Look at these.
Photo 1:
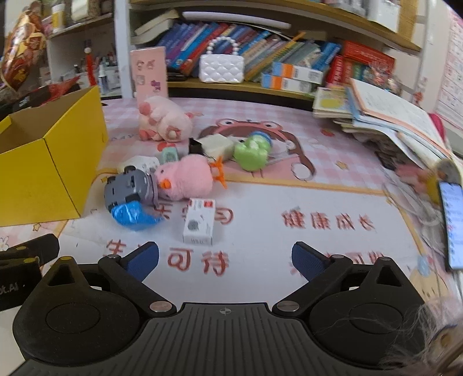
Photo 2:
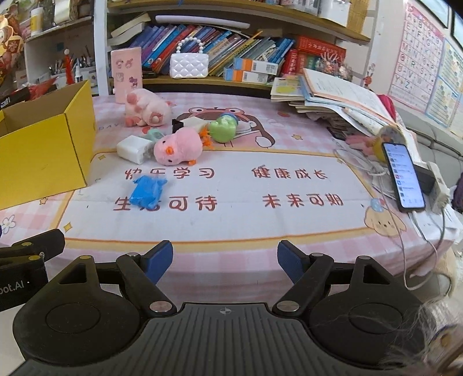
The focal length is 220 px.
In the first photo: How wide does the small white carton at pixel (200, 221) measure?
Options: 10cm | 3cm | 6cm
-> 3cm
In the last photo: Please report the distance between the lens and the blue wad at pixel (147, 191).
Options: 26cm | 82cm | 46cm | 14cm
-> 26cm
